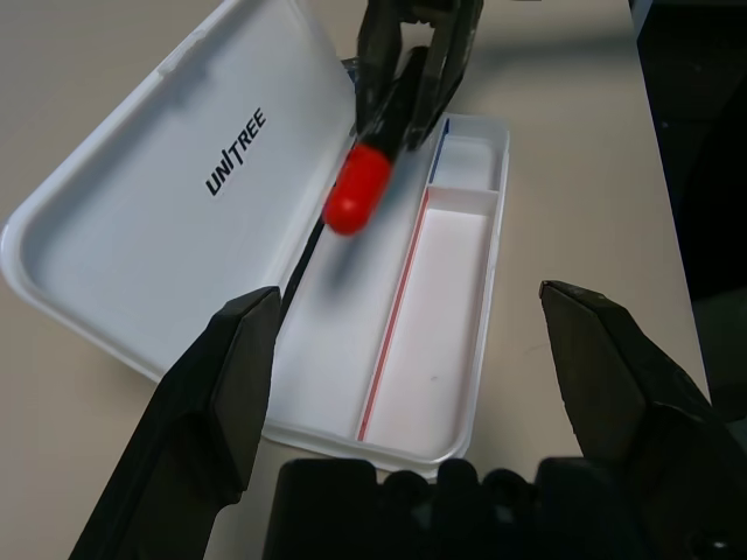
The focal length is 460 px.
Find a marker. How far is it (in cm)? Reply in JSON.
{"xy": [358, 189], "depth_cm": 18.4}
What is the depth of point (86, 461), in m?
0.169
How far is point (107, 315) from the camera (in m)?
0.147
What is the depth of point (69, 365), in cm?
19.3
